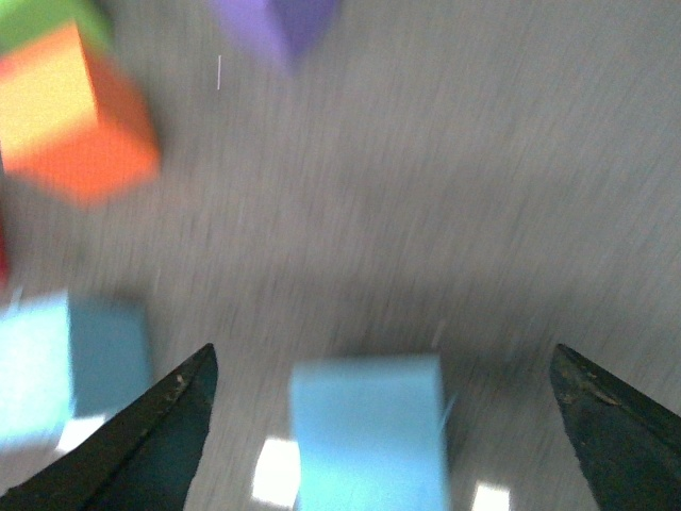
gripper has to go left to reach the purple cube at (278, 31)? True or false?
true
The purple cube at (278, 31): does the gripper go up or down in its camera picture to point straight at it? Tell me briefly.
Direction: up.
Looking down the gripper's axis, how far ahead of the tips is the purple cube at (278, 31)? [mm] Tell me briefly.
189 mm along the approach axis.
